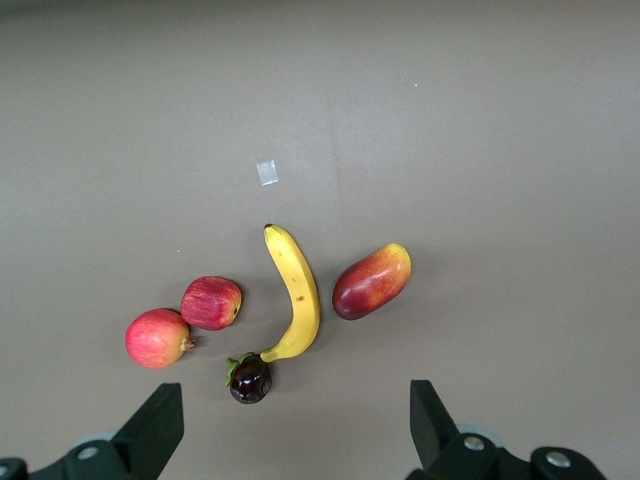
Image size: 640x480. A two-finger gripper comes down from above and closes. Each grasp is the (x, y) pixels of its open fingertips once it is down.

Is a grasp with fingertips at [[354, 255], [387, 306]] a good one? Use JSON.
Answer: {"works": true}

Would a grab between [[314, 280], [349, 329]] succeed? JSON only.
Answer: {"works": false, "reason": "slips"}

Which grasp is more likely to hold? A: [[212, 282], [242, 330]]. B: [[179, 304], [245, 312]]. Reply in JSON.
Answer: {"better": "B", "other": "slips"}

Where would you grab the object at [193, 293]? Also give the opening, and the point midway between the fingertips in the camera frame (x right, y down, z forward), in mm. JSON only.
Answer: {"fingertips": [[181, 291], [244, 313]], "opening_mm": 90, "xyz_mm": [-148, 78, 519]}

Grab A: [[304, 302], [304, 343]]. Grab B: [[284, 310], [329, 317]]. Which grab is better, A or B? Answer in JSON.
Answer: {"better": "B", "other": "too_narrow"}

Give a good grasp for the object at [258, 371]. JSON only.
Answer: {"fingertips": [[284, 316], [324, 329]]}

